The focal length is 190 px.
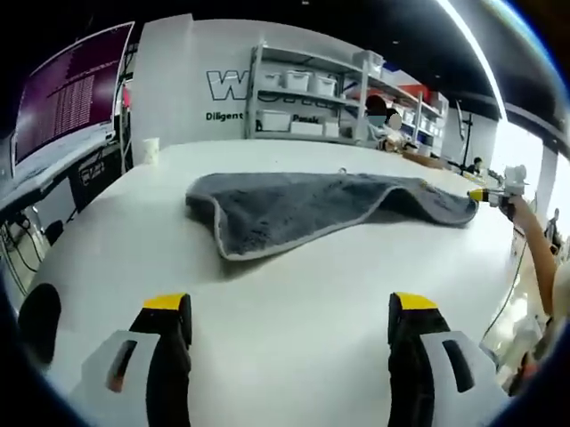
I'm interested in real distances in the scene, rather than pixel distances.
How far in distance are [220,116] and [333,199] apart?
2595 millimetres

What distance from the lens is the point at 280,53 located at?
1751 mm

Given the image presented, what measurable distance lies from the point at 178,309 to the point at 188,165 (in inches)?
20.01

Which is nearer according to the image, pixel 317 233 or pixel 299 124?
pixel 317 233

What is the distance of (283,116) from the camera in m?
2.237

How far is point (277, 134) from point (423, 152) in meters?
3.401

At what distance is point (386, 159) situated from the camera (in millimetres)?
928

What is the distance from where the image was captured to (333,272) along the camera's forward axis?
17.7cm

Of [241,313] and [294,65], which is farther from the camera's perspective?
[294,65]

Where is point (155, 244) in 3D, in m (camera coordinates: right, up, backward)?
(-0.159, -0.037, -0.183)

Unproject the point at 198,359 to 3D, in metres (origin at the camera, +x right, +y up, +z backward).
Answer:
(-0.060, -0.097, -0.086)

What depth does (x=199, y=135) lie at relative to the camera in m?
2.293

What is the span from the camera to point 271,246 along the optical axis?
0.191 m

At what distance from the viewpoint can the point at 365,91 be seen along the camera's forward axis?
210.8cm

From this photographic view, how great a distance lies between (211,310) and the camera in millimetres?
125

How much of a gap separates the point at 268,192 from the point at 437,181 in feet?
2.642

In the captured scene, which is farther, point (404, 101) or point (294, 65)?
point (404, 101)
